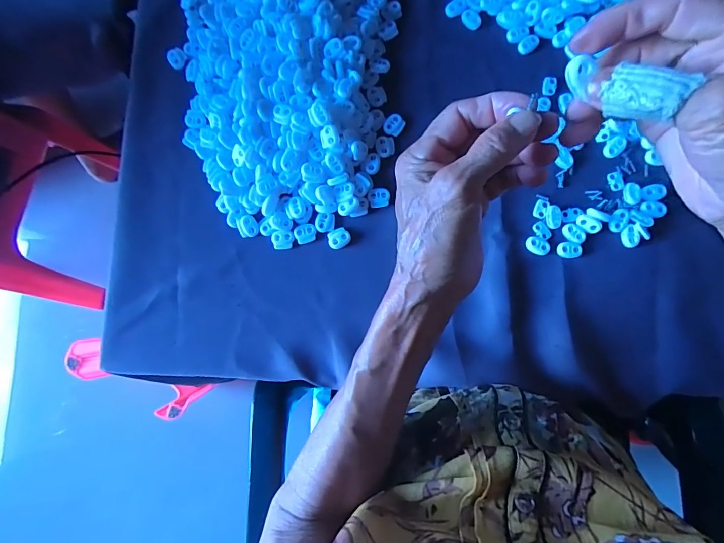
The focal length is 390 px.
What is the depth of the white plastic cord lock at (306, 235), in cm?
38.3
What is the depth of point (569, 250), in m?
0.368
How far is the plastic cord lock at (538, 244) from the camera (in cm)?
37.4
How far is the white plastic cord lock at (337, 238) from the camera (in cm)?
38.3
